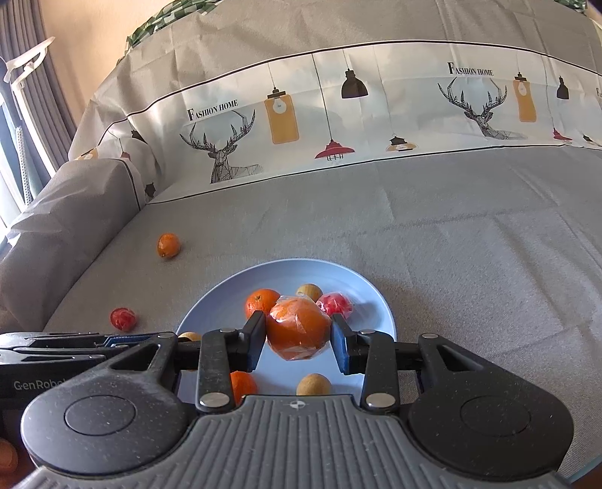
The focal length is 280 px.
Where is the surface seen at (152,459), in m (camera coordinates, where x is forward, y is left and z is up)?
(0.034, 0.025, -0.036)

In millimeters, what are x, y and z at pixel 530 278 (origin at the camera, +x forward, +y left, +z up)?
(216, -239, -27)

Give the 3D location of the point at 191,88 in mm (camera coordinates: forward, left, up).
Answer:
(543, 249, 382)

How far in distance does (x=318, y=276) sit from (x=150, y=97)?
61.9 cm

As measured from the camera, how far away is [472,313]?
0.214 metres

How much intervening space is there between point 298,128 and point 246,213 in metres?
0.250

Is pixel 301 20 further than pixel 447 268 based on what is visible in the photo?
Yes

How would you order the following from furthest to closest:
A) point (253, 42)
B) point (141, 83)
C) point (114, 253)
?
point (141, 83)
point (253, 42)
point (114, 253)

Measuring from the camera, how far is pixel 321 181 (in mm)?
468

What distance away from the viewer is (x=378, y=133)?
1.777 ft

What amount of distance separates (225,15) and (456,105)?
0.567m

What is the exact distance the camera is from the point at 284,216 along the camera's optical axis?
0.414 meters

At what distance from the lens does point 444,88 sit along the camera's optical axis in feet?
1.581

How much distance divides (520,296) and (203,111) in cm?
68.0

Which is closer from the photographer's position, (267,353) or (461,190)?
(267,353)

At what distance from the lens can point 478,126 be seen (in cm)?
48.8

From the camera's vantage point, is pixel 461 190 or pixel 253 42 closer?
pixel 461 190

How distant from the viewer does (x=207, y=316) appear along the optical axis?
26.8 centimetres

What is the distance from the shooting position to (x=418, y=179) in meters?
0.404

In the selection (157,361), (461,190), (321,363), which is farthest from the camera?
(461,190)

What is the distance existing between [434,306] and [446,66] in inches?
21.58

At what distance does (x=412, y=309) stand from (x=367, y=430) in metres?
0.215

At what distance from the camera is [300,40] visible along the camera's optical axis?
0.479 metres
